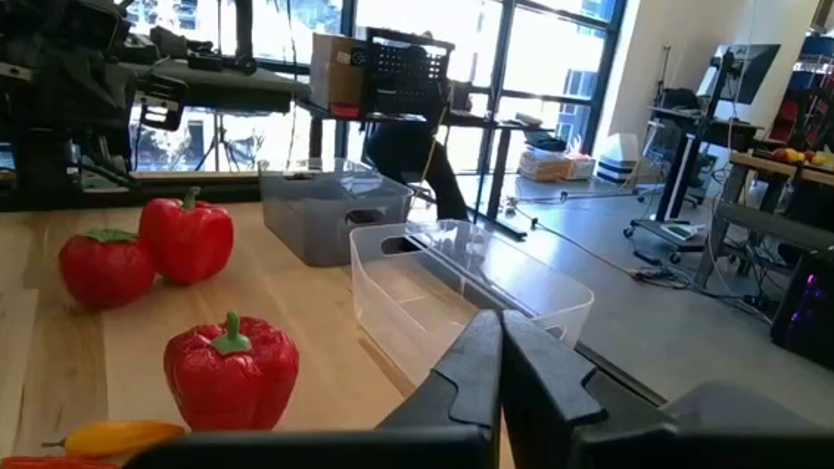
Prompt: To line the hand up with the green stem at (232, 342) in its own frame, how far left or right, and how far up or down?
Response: Left 14.2 cm / down 9.0 cm.

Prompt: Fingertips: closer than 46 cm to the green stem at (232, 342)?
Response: Yes.

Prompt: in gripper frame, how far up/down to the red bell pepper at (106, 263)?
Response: Down 8.8 cm.

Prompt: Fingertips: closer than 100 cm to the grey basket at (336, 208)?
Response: Yes.

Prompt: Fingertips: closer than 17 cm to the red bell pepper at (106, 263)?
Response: No.

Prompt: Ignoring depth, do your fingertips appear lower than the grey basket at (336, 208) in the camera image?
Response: Yes.

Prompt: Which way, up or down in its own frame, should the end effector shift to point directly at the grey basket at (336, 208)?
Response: Down.

